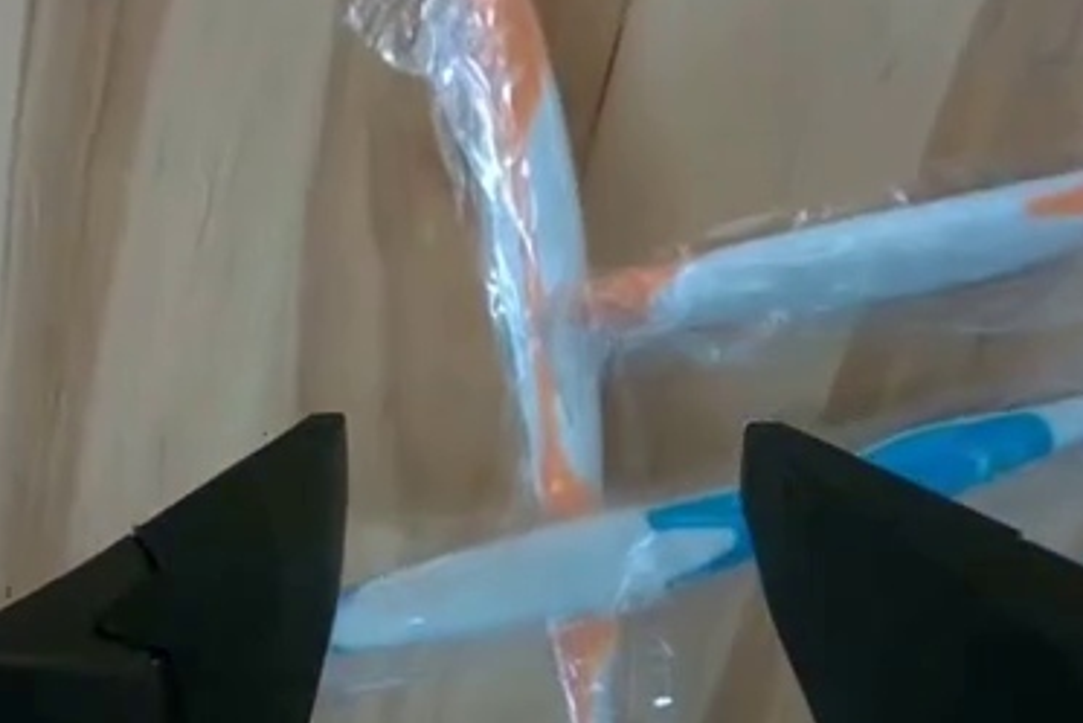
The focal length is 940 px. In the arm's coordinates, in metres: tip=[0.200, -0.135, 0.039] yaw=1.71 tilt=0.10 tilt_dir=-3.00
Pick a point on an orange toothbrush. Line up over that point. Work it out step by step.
Orange toothbrush: at (512, 198)
Where the gripper would land: (529, 364)
Gap right in the picture ~ -0.003 m
Gap up in the picture ~ 0.025 m
Picture right, in the arm's axes = (cos(yaw), sin(yaw)) = (cos(1.71), sin(1.71)) = (-0.139, 0.990)
Picture up, in the arm's axes = (-sin(yaw), cos(yaw)) = (-0.990, -0.139)
Move = gap right * picture right + gap up * picture up = -0.003 * (-0.139, 0.990) + 0.025 * (-0.990, -0.139) = (-0.024, -0.006) m
Target = tip + move = (0.200, -0.135) + (-0.024, -0.006) = (0.176, -0.141) m
Length of the move = sqrt((-0.024)**2 + (-0.006)**2) = 0.025 m
Lined up already (within 0.02 m)? 0.025 >= 0.02, so no
